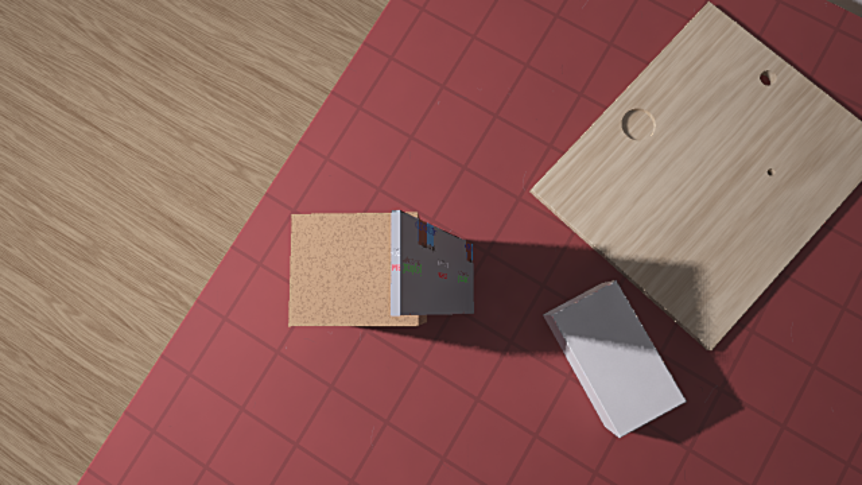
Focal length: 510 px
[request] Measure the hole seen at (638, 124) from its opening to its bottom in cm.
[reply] 0.4 centimetres.
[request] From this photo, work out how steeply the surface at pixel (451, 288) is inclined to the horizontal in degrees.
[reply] 73 degrees.
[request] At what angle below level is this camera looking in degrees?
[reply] 82 degrees.
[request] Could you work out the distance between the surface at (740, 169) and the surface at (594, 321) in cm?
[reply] 17.6 centimetres.
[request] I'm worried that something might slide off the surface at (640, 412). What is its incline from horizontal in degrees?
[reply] 0 degrees.
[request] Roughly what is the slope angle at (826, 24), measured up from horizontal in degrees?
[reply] 0 degrees.
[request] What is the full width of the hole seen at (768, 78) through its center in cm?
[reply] 1.3 centimetres.
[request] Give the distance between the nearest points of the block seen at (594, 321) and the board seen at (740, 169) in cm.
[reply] 1.6 centimetres.
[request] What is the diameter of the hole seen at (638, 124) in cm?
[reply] 2.7 centimetres.
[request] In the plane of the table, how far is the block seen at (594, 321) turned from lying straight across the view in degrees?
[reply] 62 degrees.
